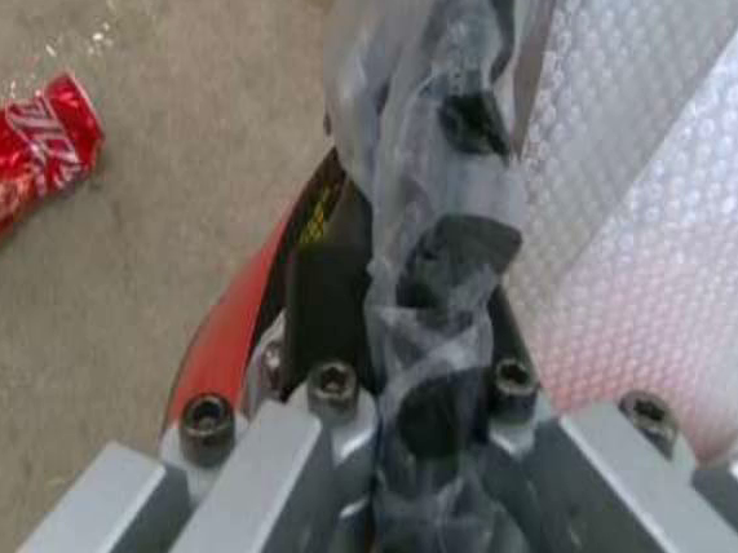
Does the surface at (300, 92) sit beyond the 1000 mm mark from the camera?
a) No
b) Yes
a
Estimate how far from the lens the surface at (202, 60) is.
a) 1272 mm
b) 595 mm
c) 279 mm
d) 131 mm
b
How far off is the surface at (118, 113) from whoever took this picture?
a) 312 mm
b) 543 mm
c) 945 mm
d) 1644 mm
b
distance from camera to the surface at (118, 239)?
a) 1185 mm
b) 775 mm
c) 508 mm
c
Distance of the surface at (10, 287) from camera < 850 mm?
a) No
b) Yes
b
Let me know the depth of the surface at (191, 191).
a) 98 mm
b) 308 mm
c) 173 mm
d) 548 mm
d
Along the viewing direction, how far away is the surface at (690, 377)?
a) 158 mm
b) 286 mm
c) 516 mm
a
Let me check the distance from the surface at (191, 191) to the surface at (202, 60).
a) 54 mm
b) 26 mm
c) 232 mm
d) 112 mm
d
